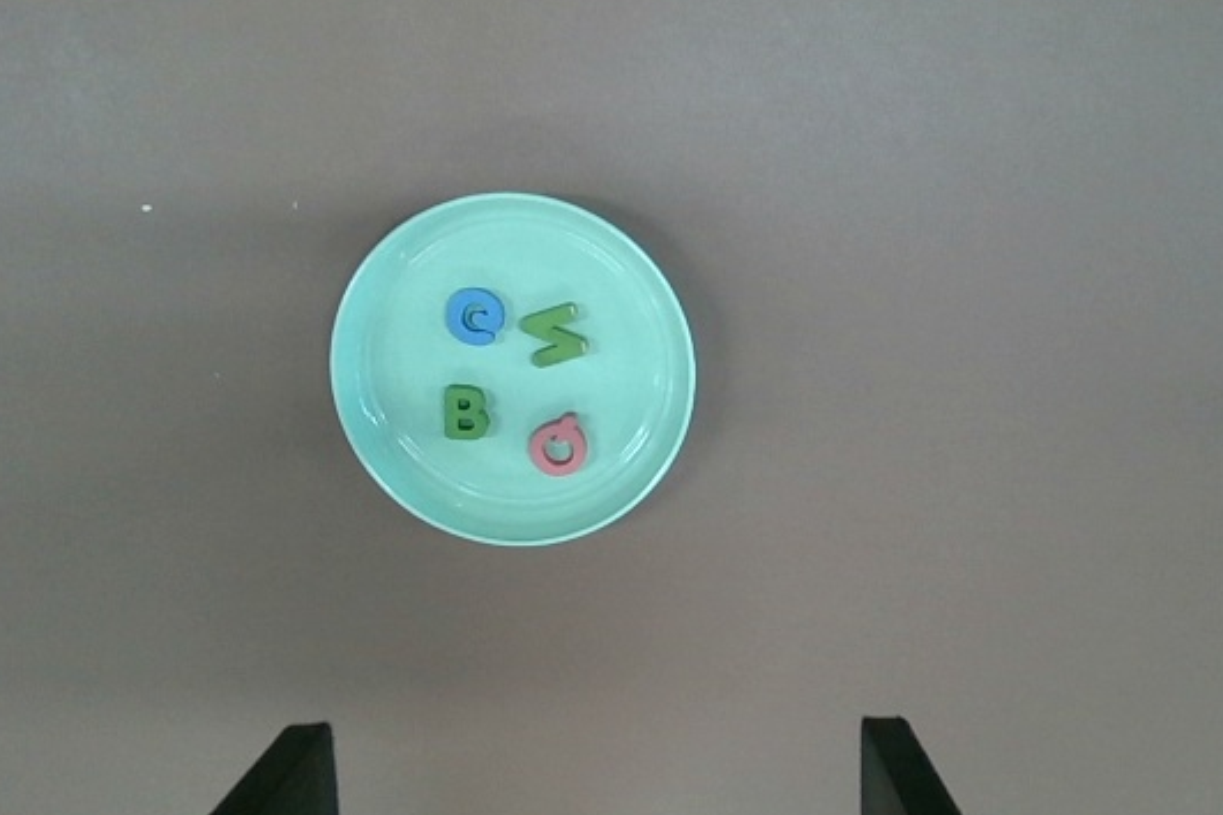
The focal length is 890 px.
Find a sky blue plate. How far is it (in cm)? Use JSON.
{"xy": [517, 371], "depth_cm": 50.4}
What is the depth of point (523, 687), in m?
0.57
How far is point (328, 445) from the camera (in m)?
0.52
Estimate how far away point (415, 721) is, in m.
0.57
